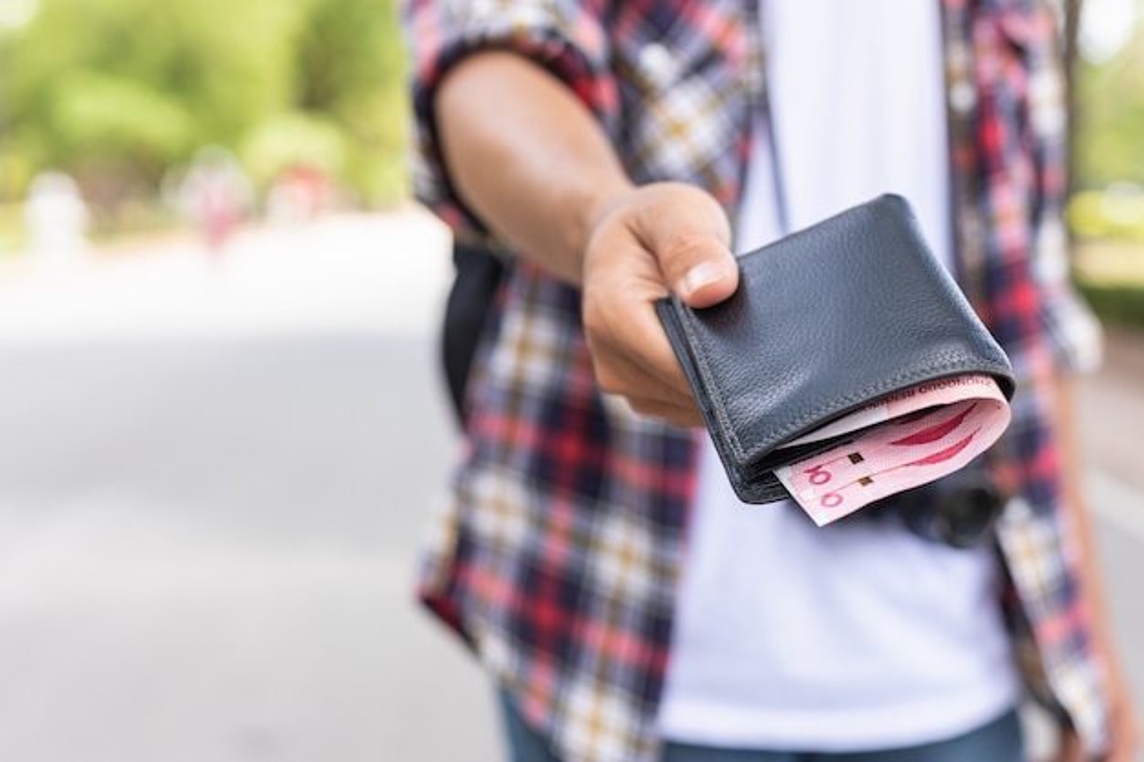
**Looking at this photo, what's the depth of the black leather wallet, in cm? Number only.**
70.2

**which is nearer, point (755,150) or the red banknote @ (898,446)**
red banknote @ (898,446)

**Point (907,333) — depth, in cm? Number only.**
68.3

